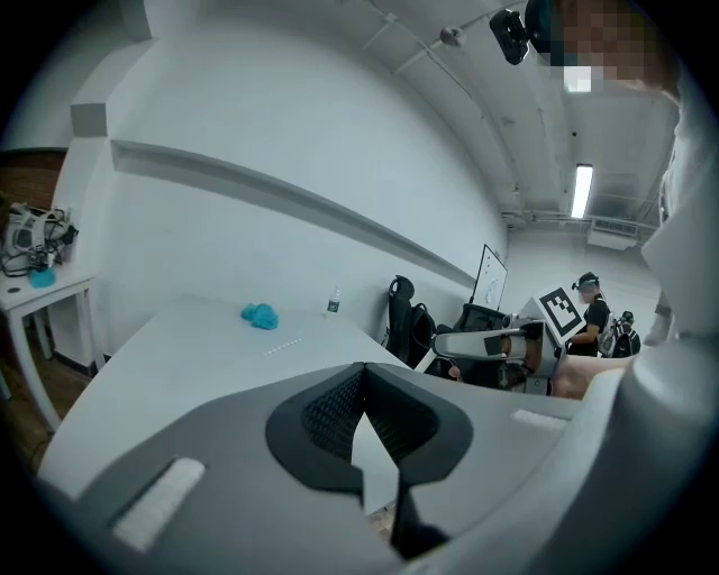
Relative to the camera, the point at (284, 222) sits at a depth of 1.01 meters.
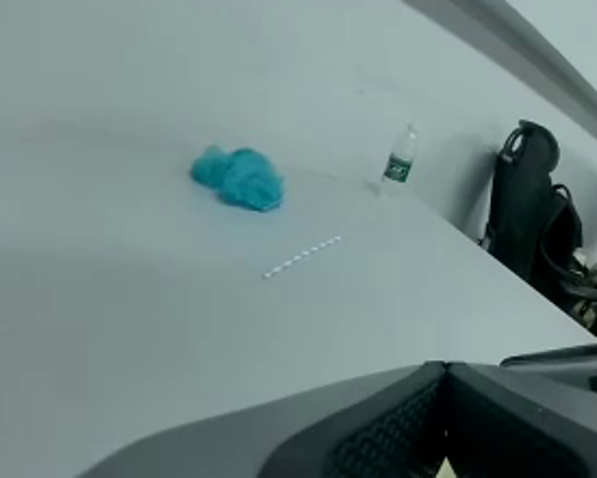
Relative to the camera, the point at (237, 396) sits at a depth of 0.29 meters.
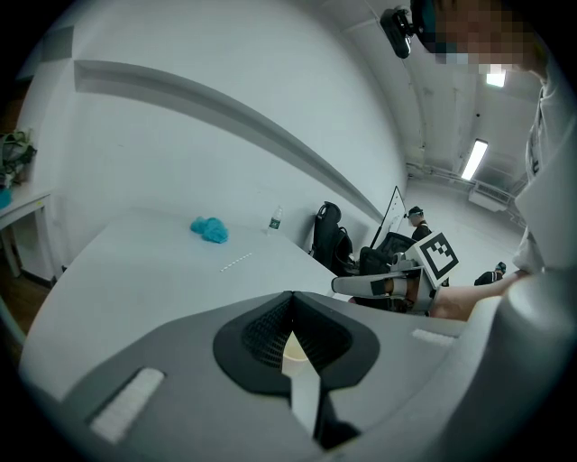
Relative to the camera, the point at (361, 136) sits at a depth of 1.30 meters.
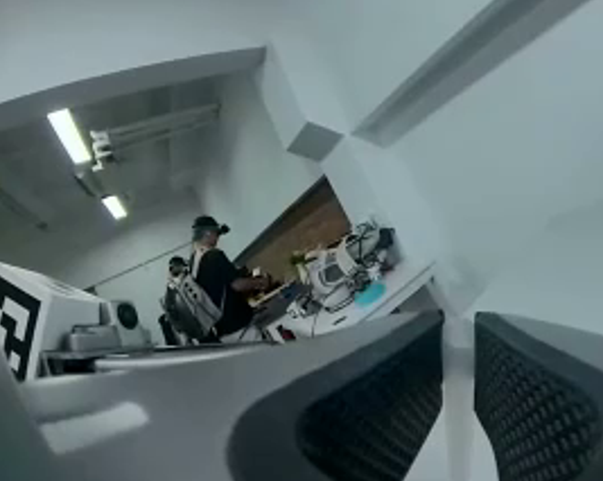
Relative to the camera, the point at (197, 1) sits at a depth of 1.71 meters.
